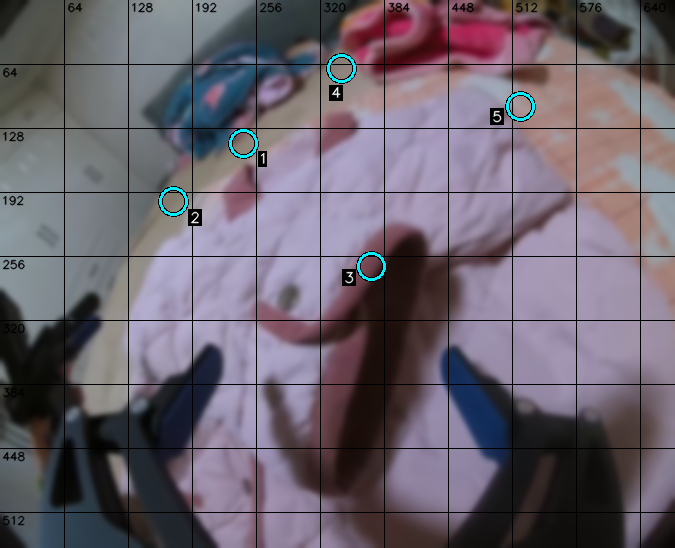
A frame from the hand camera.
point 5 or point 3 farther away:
point 5
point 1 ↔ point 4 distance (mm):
434
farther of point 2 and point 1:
point 2
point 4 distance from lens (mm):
746
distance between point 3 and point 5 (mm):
302
